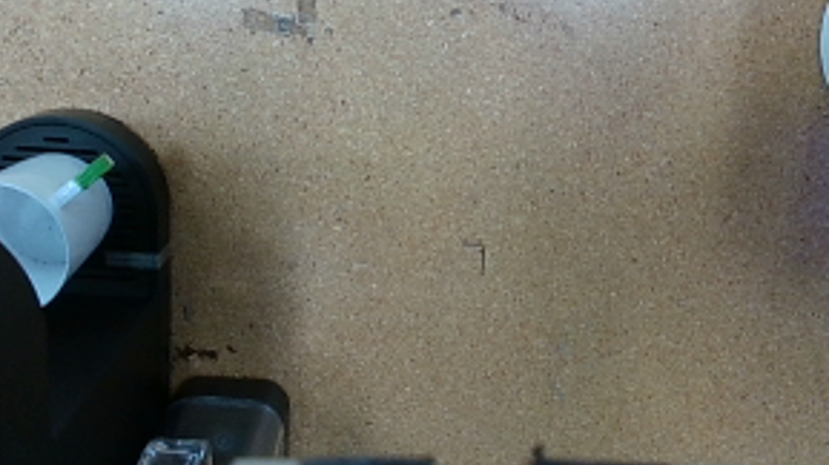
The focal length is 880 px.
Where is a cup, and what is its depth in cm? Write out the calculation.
Pixel: (47, 236)
Edge pixels: (3, 169), (85, 257)
Apparent span = √((85 − 3)² + (257 − 169)²) = 120 px
Physical span ≈ 6.4 cm
Depth = focal length × physical span ÷ apparent span = 880 × 6.4 ÷ 120 = 46.9 cm
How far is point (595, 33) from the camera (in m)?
0.53
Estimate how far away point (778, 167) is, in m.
0.54
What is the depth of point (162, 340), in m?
0.56
